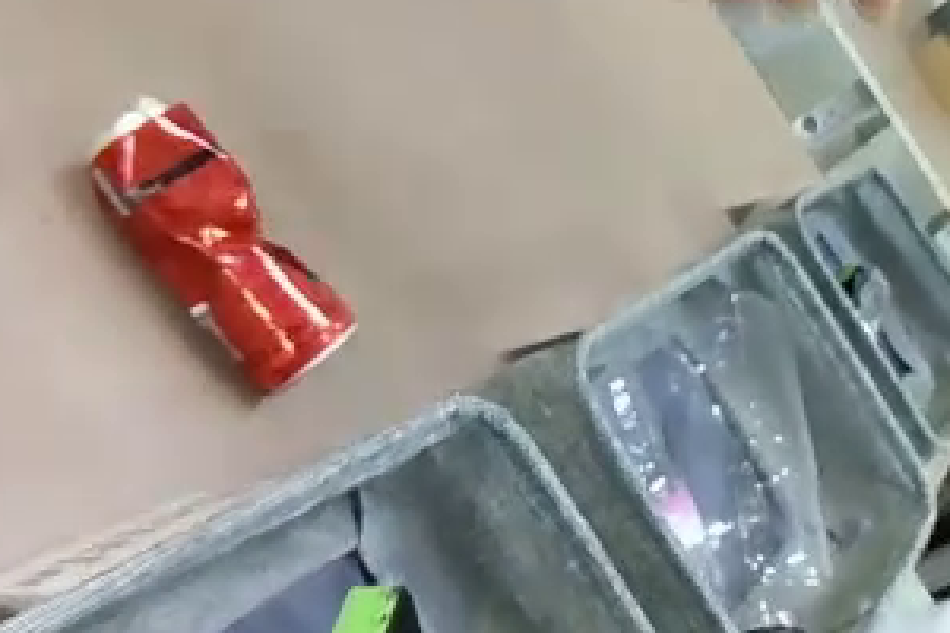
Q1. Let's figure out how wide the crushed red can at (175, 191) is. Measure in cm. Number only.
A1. 5.0

